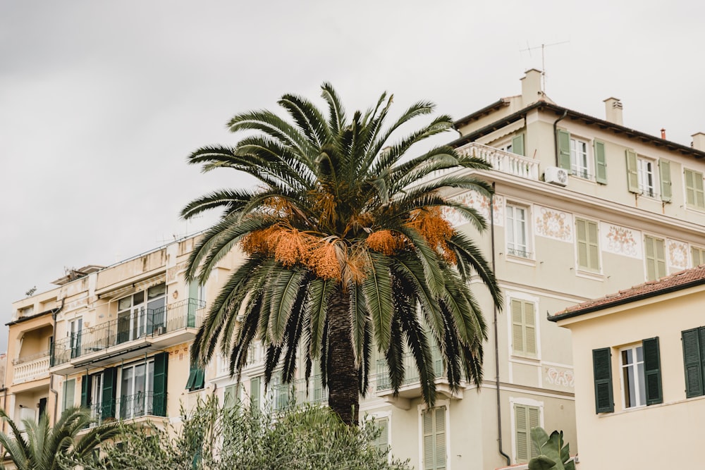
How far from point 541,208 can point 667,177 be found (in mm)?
6398

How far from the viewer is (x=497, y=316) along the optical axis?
36469 mm

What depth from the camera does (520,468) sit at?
32.3 m

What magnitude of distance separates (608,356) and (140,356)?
2637cm

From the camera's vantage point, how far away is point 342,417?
2706 centimetres

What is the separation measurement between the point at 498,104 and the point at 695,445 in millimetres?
17738

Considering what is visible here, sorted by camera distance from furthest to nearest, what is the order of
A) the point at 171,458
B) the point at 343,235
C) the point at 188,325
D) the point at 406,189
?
1. the point at 188,325
2. the point at 406,189
3. the point at 343,235
4. the point at 171,458

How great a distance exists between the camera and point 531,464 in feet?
98.1

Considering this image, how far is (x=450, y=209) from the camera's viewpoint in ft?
126

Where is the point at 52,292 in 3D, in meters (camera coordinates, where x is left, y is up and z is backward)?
(13.82, -2.63, -57.81)

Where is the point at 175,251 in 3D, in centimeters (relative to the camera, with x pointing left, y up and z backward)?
(713, -65, -5050)

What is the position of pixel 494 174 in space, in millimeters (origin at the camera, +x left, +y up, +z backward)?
(-4213, 1798, -37219)

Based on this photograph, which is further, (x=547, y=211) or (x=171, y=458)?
(x=547, y=211)

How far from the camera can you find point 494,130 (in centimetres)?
4150

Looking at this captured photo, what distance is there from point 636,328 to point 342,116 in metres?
8.37

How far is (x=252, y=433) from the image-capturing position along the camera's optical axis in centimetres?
2417

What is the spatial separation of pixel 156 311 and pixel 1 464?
856 centimetres

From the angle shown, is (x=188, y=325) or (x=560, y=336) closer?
(x=560, y=336)

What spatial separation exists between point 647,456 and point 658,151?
17.3 metres

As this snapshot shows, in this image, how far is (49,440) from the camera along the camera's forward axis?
40.5 m

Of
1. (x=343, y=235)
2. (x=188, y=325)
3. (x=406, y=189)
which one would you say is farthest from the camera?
(x=188, y=325)

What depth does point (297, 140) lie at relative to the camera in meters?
28.7

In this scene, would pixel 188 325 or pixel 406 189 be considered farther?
pixel 188 325
